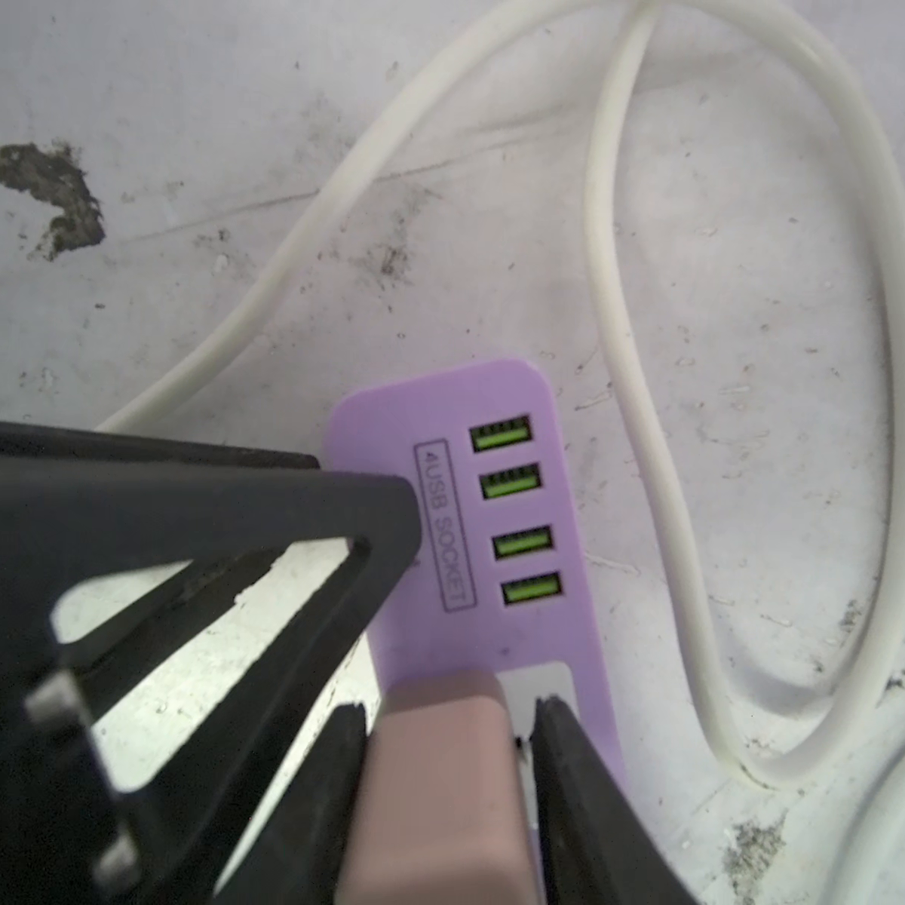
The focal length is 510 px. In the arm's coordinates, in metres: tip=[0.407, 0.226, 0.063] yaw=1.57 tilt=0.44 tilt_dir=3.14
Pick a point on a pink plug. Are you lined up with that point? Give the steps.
Pink plug: pixel (436, 783)
Going straight down, the gripper lands at: (439, 729)
Gap right in the picture: about -0.001 m
Gap up in the picture: about 0.005 m (measured in the arm's xy plane; from this camera angle, the point appears below the landing spot)
Picture right, in the arm's axes = (cos(yaw), sin(yaw)) = (cos(1.57), sin(1.57)) = (0.001, 1.000)
Picture up, in the arm's axes = (-sin(yaw), cos(yaw)) = (-1.000, 0.001)
Move = gap right * picture right + gap up * picture up = -0.001 * (0.001, 1.000) + 0.005 * (-1.000, 0.001) = (-0.005, -0.001) m
Target = tip + move = (0.407, 0.226) + (-0.005, -0.001) = (0.402, 0.225) m
Length of the move = sqrt((-0.005)^2 + (-0.001)^2) = 0.005 m
Lined up (within 0.02 m)? 0.005 < 0.02, so yes
